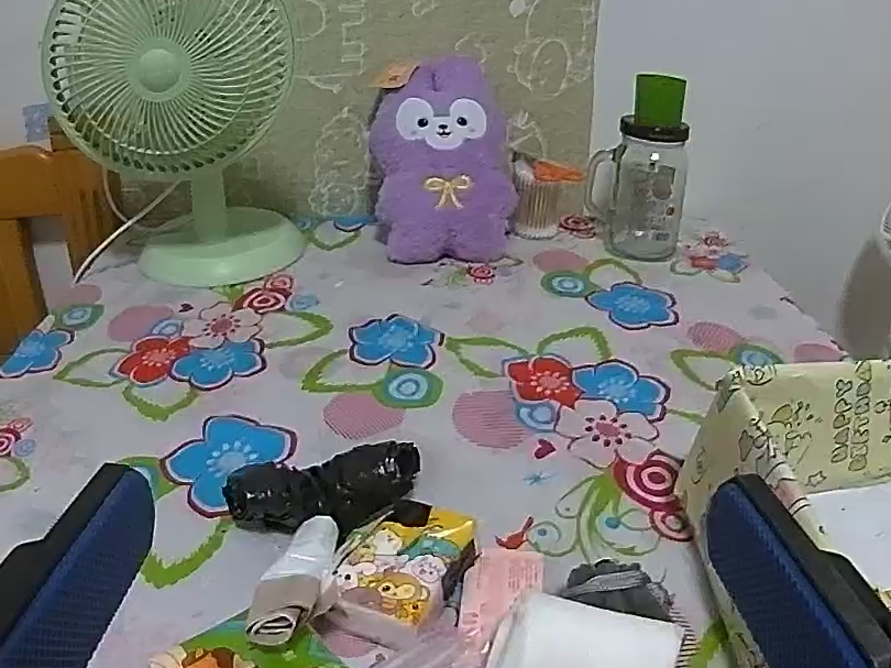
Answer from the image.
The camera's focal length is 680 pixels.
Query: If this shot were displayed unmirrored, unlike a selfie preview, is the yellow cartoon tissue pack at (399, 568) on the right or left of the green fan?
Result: right
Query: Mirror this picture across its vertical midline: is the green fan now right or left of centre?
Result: right
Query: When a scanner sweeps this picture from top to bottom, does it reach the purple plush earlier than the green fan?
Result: no
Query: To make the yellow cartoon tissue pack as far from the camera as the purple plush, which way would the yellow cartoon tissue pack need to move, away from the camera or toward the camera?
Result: away from the camera
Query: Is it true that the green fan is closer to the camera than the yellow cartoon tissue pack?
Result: no
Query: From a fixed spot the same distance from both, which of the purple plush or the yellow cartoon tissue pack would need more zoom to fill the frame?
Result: the yellow cartoon tissue pack
